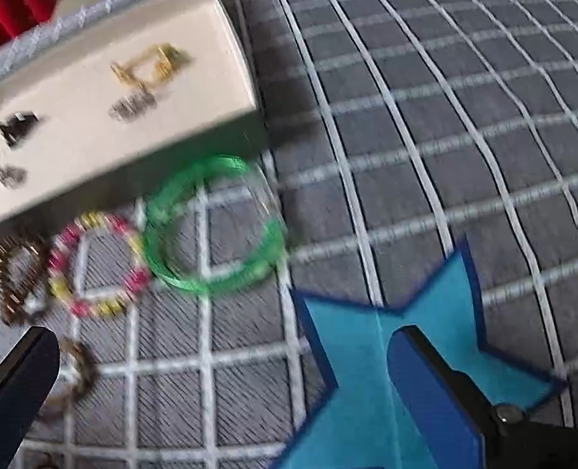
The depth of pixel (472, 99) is 0.208 metres.
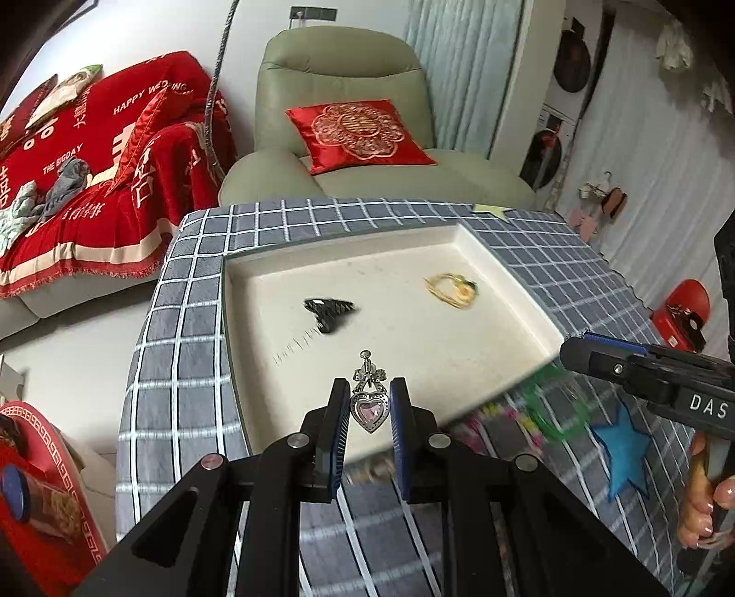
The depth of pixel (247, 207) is 0.370 metres.
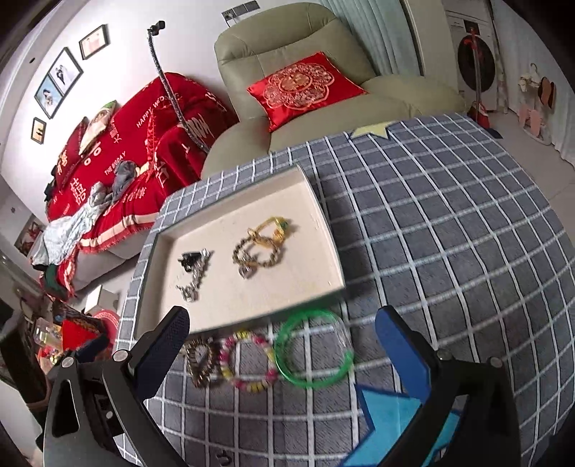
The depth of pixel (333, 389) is 0.162 metres.
